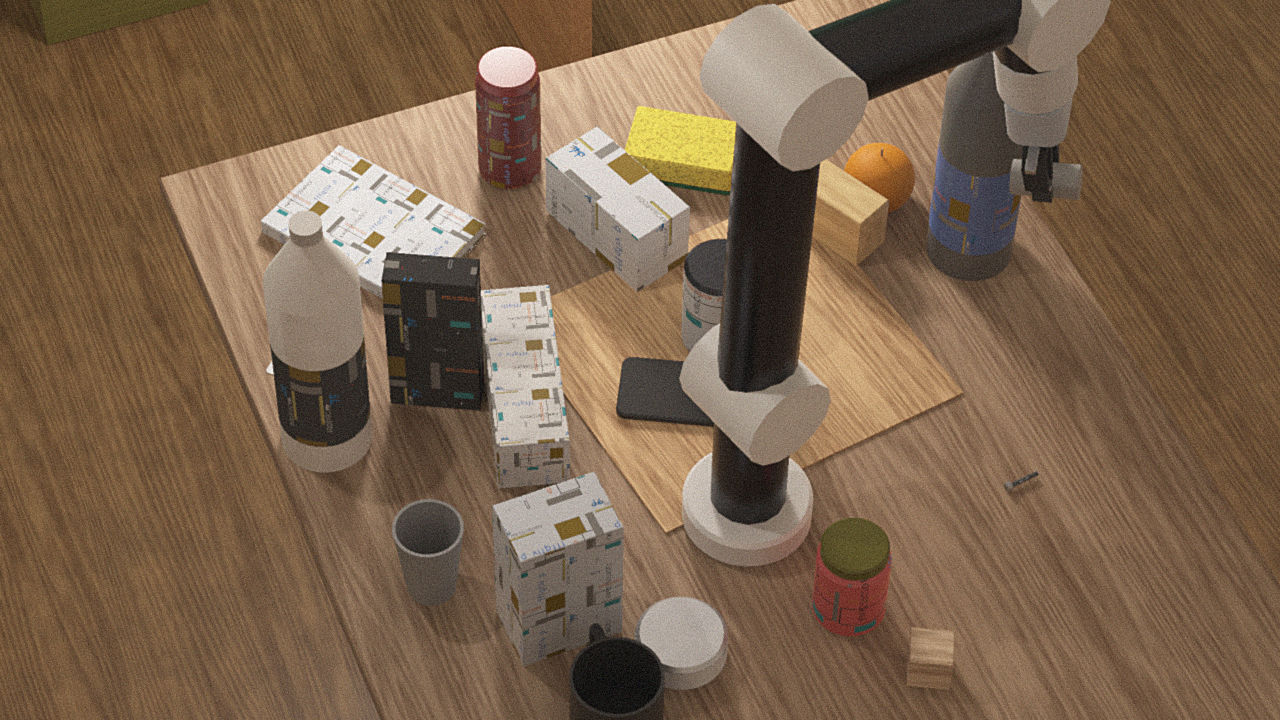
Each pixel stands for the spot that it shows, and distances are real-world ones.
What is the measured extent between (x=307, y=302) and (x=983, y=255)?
0.722 m

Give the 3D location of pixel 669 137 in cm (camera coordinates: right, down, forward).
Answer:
(3.1, -23.0, 328.9)

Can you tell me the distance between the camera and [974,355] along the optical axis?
3.157 metres

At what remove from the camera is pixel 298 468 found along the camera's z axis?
3057mm

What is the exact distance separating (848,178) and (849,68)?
646mm

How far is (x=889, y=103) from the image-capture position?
337.4cm

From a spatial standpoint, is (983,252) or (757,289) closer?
(757,289)

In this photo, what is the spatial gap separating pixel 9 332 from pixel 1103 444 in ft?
5.987

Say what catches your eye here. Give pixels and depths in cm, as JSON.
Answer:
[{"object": "block", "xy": [848, 214], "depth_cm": 318.4}, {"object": "box", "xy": [558, 567], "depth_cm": 281.9}]

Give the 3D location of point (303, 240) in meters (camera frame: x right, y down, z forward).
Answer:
(-0.300, -0.107, 2.836)

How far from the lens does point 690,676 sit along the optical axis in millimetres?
2881

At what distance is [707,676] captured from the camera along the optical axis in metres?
2.893

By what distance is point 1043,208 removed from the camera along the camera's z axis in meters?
4.519

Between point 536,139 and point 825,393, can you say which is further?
point 536,139

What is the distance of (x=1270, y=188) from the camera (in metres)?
4.549

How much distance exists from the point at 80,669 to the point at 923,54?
70.67 inches

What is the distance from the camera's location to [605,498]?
2.833 m
